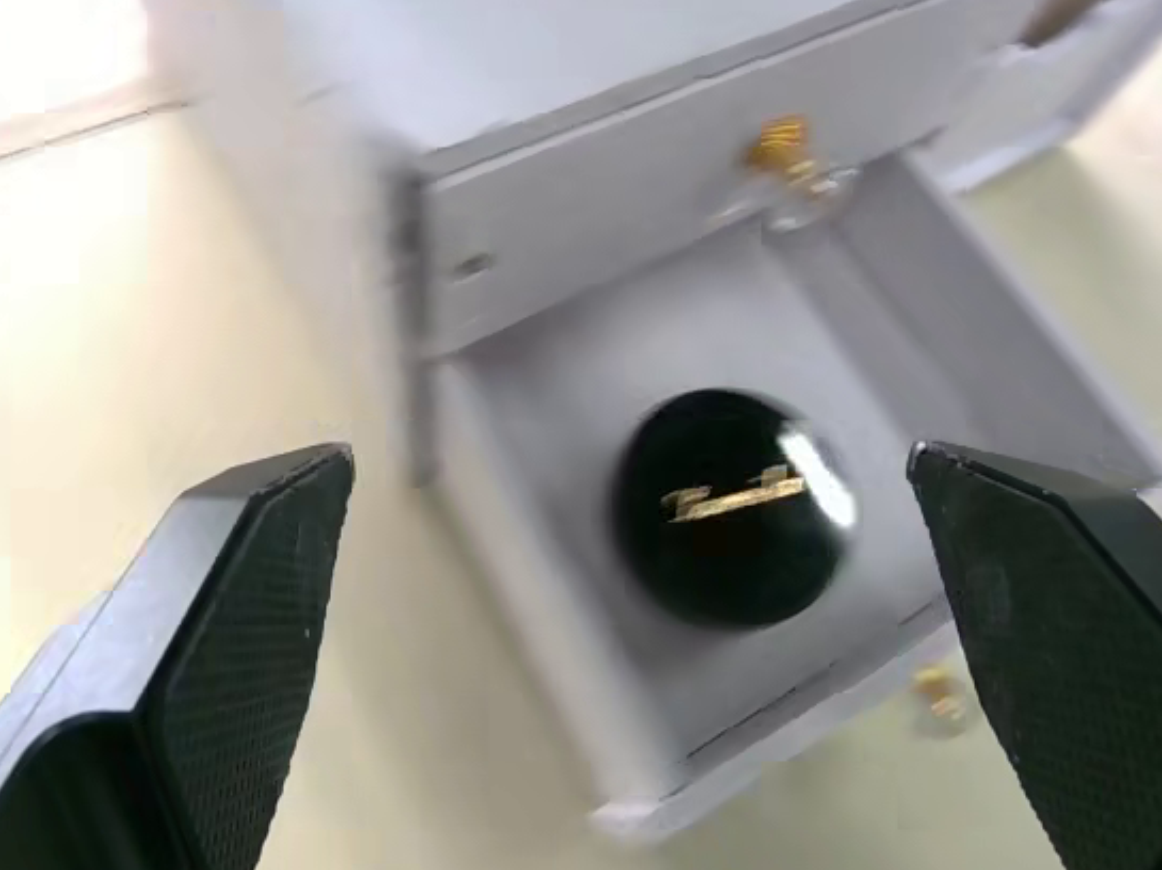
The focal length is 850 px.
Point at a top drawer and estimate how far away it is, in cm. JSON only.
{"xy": [549, 220], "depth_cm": 13.6}
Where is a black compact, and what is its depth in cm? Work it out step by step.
Position in the image: (734, 504)
Edge pixels: (616, 473), (844, 549)
Size in the image = √((844 − 616)² + (549 − 473)²) = 240 px
True size ≈ 4.8 cm
Distance from the camera = focal length × true size / size in the image = 850 × 4.8 / 240 = 17.0 cm
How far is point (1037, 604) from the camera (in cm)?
7.7
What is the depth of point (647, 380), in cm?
21.7
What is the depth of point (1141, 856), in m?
0.063
